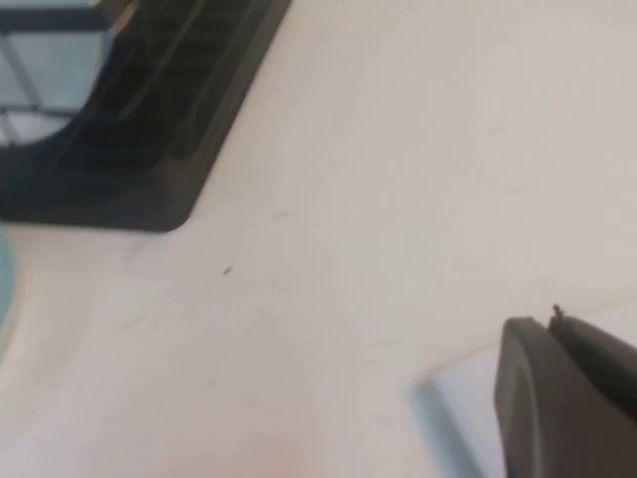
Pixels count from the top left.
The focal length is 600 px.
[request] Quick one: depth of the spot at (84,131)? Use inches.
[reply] Around 14.6 inches
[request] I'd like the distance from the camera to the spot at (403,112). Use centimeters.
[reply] Around 41.2 centimeters
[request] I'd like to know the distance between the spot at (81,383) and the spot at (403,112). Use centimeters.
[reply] Around 26.4 centimeters
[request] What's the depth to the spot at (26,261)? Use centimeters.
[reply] Around 35.9 centimeters
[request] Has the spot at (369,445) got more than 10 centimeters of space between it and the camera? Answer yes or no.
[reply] Yes
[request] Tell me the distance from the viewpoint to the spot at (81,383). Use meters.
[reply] Around 0.296 meters
